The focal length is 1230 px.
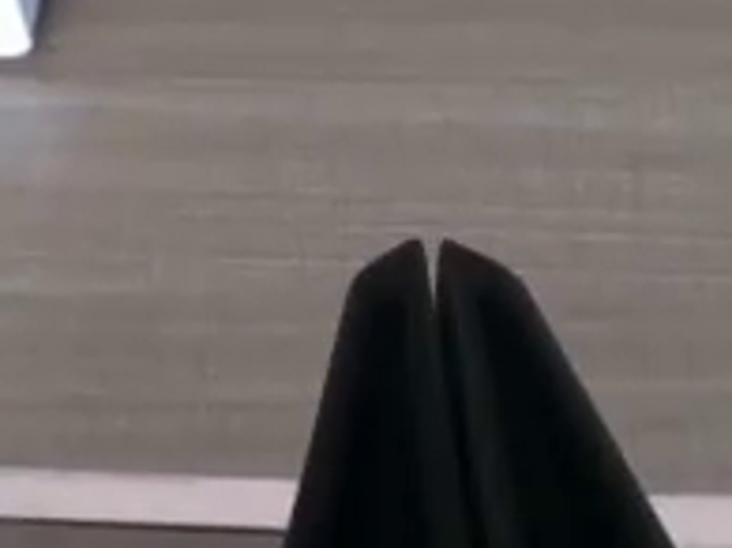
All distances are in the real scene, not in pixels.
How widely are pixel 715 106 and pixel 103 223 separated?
0.658 ft

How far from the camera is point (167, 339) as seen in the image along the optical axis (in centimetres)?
35.2

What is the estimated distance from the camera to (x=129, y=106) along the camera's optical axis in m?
0.40

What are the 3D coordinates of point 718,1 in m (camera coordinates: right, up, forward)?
(0.122, 0.094, 0.436)

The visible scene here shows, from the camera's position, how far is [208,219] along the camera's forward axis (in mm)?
376

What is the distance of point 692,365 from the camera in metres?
0.35

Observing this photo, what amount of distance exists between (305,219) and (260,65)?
2.61 inches

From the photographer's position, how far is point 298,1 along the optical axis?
43.2cm

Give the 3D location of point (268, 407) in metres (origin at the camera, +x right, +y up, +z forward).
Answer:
(-0.028, -0.037, 0.340)

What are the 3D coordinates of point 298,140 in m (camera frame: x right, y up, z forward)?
(-0.022, 0.042, 0.395)

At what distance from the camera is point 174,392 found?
34.2 cm

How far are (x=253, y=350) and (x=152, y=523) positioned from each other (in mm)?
72

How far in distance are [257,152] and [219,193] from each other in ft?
0.07

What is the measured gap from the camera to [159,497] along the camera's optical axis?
1.092 feet

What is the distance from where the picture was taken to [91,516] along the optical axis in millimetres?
339

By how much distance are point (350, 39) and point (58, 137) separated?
0.10 m

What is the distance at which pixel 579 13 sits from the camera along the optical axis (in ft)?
1.41
